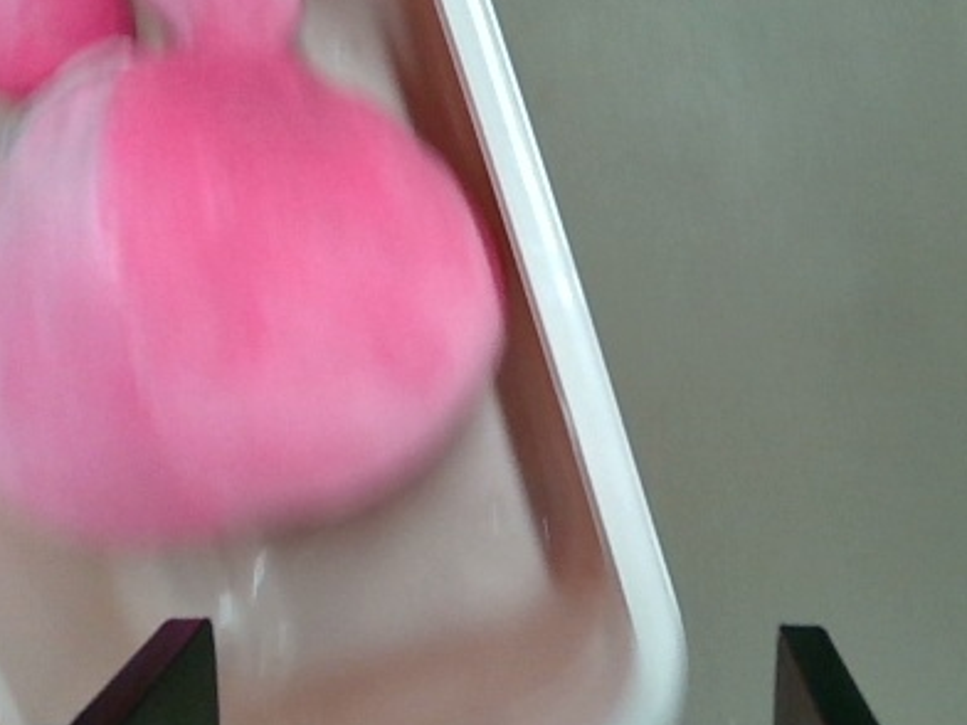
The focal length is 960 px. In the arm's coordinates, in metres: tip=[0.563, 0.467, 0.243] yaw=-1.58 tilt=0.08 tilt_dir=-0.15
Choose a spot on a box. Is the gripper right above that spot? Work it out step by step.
Box: at (455, 662)
Spot straight below the gripper: (530, 434)
Offset right in the picture ~ -0.029 m
Offset up in the picture ~ -0.082 m
Picture right, in the arm's axes = (cos(yaw), sin(yaw)) = (cos(-1.58), sin(-1.58)) = (-0.009, -1.000)
Picture up, in the arm's axes = (-sin(yaw), cos(yaw)) = (1.000, -0.009)
Move = offset right * picture right + offset up * picture up = -0.029 * (-0.009, -1.000) + (-0.082) * (1.000, -0.009) = (-0.082, 0.030) m
Goal = tip + move = (0.563, 0.467) + (-0.082, 0.030) = (0.481, 0.497) m
Distance to move = sqrt((-0.082)**2 + 0.030**2) = 0.087 m
Lined up (within 0.02 m)? 0.087 >= 0.02, so no
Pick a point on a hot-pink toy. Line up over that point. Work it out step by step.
Hot-pink toy: at (220, 311)
Spot straight below the gripper: (530, 434)
Offset right in the picture ~ -0.081 m
Offset up in the picture ~ 0.055 m
Picture right, in the arm's axes = (cos(yaw), sin(yaw)) = (cos(-1.58), sin(-1.58)) = (-0.009, -1.000)
Picture up, in the arm's axes = (-sin(yaw), cos(yaw)) = (1.000, -0.009)
Move = offset right * picture right + offset up * picture up = -0.081 * (-0.009, -1.000) + 0.055 * (1.000, -0.009) = (0.056, 0.081) m
Goal = tip + move = (0.563, 0.467) + (0.056, 0.081) = (0.619, 0.548) m
Distance to move = sqrt(0.056**2 + 0.081**2) = 0.098 m
Already lined up (within 0.02 m)? 0.098 >= 0.02, so no
